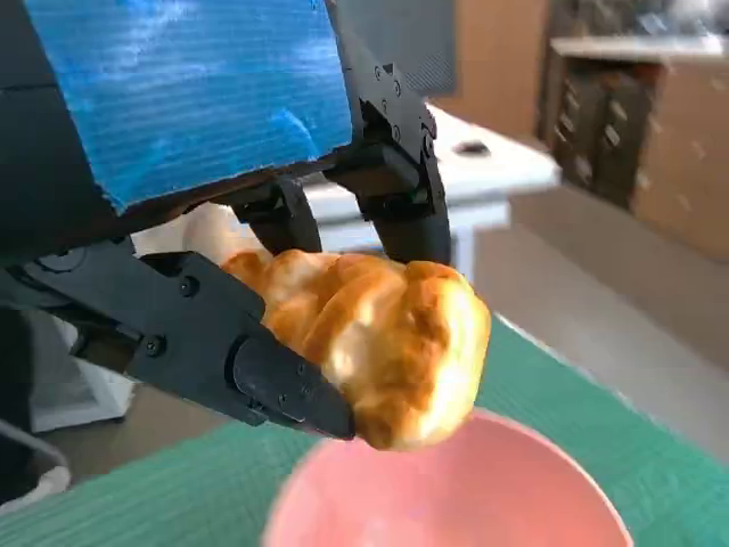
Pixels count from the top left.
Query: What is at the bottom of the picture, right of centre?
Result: It is a round pink bowl.
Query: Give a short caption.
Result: Robot gripper holding bread
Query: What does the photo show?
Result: A black robotic gripper holds a golden-brown piece of bread above a pink bowl on a green surface, with a blurred room behind.
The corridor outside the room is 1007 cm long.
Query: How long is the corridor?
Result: The corridor is 1007 cm long.
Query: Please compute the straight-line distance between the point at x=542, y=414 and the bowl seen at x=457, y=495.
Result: approx 6.7in
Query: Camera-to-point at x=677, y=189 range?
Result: I'd say 78.6in.
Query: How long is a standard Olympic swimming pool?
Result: A standard Olympic swimming pool is 50 metres long.
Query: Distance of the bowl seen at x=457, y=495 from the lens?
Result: Roughly 12.1in from the viewpoint.
